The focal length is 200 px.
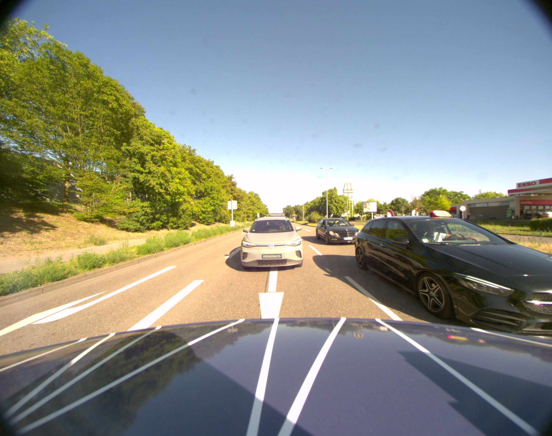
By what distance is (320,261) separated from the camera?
24.4 feet

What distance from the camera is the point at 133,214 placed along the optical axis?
48.9ft

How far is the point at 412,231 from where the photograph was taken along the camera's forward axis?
3923 millimetres

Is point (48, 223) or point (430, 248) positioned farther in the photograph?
point (48, 223)

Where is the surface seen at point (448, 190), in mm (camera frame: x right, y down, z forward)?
(54469, -8774, 61824)

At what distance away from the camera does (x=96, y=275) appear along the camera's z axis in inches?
236

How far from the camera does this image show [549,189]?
29.7m

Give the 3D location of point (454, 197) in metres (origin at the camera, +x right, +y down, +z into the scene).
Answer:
(56.29, -6.31, 61.41)

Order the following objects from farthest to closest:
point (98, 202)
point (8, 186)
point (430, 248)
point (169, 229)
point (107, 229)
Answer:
point (169, 229), point (98, 202), point (107, 229), point (8, 186), point (430, 248)

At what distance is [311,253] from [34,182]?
1466 cm

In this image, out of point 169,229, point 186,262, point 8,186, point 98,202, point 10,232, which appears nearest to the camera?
point 186,262

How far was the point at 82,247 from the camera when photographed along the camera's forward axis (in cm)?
998

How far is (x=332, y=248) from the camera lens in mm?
10212

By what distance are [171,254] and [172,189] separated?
729cm

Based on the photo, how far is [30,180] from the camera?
396 inches

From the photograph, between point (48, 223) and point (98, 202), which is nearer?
point (48, 223)

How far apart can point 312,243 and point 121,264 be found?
31.6 feet

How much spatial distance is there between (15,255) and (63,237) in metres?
3.15

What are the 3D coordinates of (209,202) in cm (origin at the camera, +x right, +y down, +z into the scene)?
(-972, -225, 2887)

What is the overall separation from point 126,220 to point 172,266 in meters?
10.2

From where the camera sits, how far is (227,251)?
10.6 m

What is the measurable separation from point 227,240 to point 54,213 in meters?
10.9

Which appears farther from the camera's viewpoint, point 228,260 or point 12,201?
point 12,201
